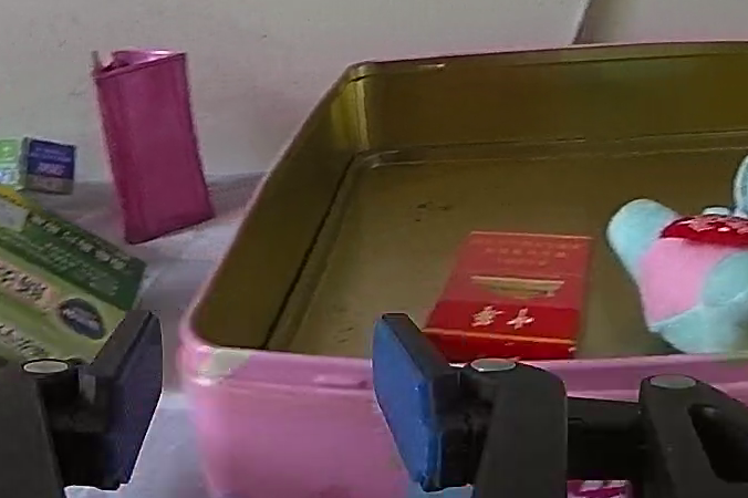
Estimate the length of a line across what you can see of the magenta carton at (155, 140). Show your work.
Physical size ≈ 4.9 cm
Opposite edges: (107, 150), (197, 133)
Size in the image = sqrt((197 - 107)^2 + (150 - 133)^2) = 92 px
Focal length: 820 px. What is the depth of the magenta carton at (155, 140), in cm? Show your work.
Distance = focal length * physical size / size in the image = 820 * 4.9 / 92 = 43.7 cm
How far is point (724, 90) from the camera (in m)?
0.426
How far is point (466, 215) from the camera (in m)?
0.412
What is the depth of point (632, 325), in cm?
29.3
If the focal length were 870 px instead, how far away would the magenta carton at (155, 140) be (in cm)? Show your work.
Distance = focal length * physical size / size in the image = 870 * 4.9 / 92 = 46.3 cm
